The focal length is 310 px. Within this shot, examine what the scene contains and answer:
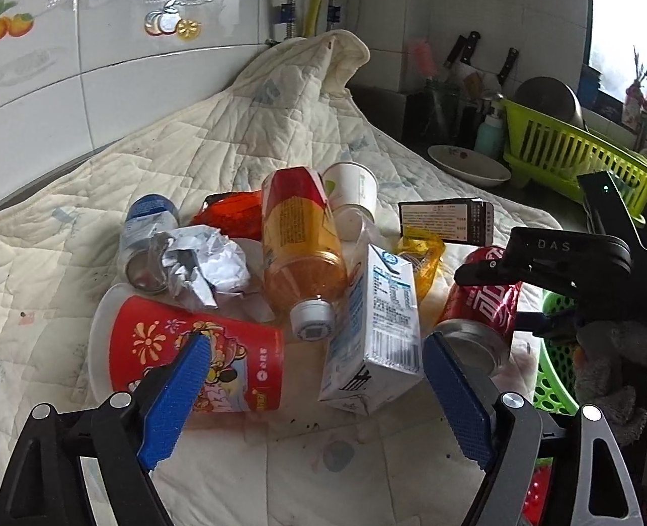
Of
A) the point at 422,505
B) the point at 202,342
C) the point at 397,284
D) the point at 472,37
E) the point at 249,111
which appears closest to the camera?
the point at 202,342

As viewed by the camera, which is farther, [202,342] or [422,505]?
[422,505]

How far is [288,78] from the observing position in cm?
41.7

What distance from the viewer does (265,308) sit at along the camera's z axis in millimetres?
246

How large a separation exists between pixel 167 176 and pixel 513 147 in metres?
0.648

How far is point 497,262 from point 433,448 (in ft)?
0.454

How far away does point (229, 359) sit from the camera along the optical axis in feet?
0.544

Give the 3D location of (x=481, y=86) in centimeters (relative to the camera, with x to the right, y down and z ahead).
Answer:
(45.7, -49.8, 69.9)

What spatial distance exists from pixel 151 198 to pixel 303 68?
30.4 centimetres

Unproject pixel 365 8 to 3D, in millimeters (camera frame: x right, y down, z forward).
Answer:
(109, -631, 576)

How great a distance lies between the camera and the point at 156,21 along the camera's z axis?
0.281 metres

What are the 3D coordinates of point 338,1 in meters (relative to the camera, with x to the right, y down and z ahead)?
(0.039, -0.611, 0.537)

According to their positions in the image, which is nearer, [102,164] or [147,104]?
[102,164]

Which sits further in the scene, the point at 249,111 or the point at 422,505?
the point at 249,111

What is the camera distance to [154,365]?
149 millimetres

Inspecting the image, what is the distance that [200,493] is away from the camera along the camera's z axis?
5.69 inches

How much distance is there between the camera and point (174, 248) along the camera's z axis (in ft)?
0.626

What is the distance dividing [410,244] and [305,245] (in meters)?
0.121

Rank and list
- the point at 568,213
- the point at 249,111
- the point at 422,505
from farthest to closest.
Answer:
the point at 568,213 > the point at 249,111 > the point at 422,505

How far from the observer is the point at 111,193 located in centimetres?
31.9

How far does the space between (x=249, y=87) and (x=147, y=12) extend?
8.37 inches

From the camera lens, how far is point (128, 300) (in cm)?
16.7

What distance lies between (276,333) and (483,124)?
712 millimetres
